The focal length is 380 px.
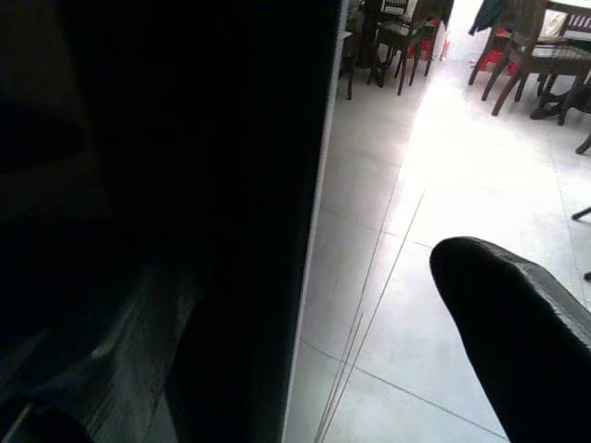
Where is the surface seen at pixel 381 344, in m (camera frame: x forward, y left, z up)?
(0.980, -0.231, -0.334)

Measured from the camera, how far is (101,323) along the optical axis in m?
0.059

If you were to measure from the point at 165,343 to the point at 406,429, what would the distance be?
917 millimetres

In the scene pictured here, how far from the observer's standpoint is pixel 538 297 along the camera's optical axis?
0.068 m

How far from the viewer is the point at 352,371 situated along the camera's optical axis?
920mm

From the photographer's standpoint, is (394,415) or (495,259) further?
(394,415)

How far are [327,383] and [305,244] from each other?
0.889m

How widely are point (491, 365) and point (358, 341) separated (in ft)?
3.147

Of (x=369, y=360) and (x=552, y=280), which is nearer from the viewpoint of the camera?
(x=552, y=280)

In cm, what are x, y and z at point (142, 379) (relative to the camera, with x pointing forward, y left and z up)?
(6.6, 2.7, -2.9)

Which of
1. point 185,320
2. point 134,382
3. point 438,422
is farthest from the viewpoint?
point 438,422

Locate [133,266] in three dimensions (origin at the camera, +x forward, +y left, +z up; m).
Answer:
(0.070, 0.030, -0.009)

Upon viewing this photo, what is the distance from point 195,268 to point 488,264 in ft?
0.219

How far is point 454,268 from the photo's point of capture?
0.095 meters

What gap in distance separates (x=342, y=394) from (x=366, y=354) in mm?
126

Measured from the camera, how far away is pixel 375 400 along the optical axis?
87.1cm

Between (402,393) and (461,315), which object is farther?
(402,393)

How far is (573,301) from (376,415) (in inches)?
35.55

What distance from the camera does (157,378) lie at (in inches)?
2.89

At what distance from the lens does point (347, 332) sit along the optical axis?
0.999 metres

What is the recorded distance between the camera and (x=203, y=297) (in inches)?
4.26

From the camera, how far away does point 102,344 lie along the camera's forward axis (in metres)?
0.057

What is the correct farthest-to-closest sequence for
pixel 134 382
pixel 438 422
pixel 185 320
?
pixel 438 422 → pixel 185 320 → pixel 134 382
